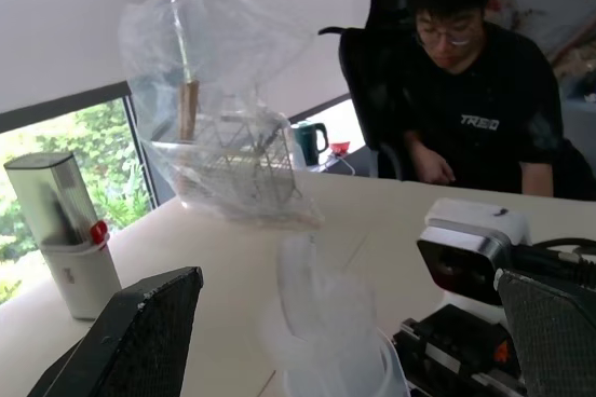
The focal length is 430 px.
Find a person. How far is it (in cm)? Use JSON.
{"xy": [470, 87], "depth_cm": 99.1}
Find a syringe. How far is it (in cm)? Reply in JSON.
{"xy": [341, 388], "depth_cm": 15.9}
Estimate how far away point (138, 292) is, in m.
0.078
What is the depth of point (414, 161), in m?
1.105
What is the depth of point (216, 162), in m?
0.603
